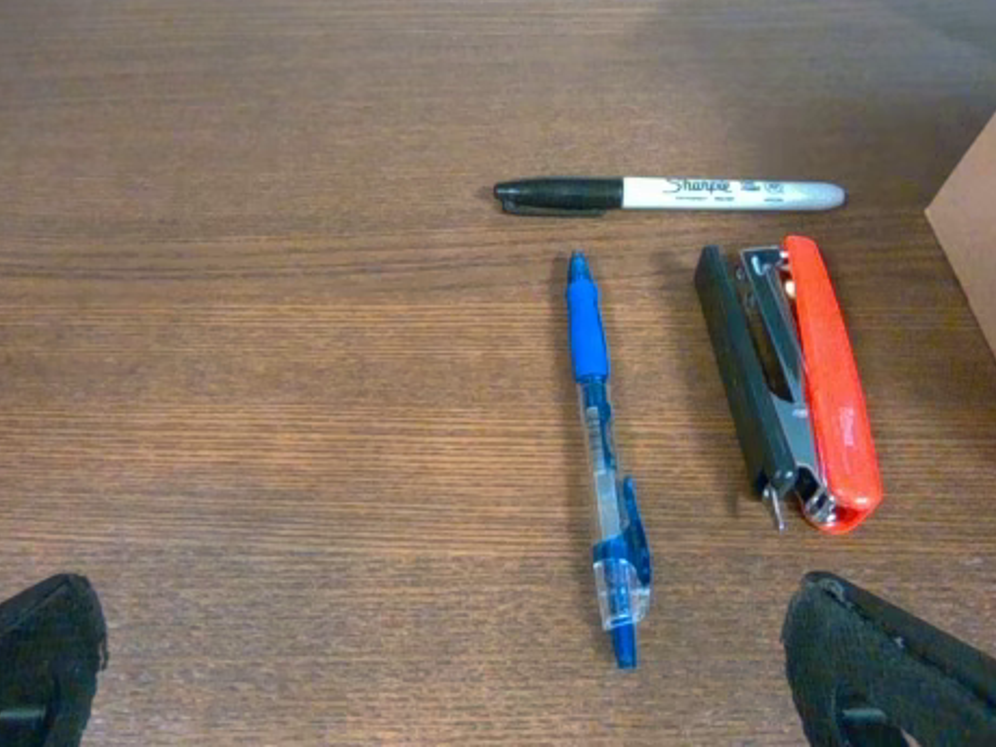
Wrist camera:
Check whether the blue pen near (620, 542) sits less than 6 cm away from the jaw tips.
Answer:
no
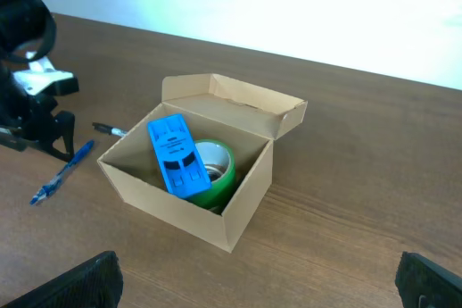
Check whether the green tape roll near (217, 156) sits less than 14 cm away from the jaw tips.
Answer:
no
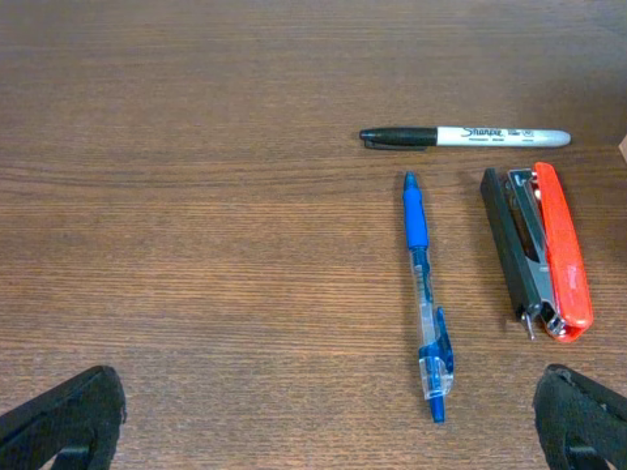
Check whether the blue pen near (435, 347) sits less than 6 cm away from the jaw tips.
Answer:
no
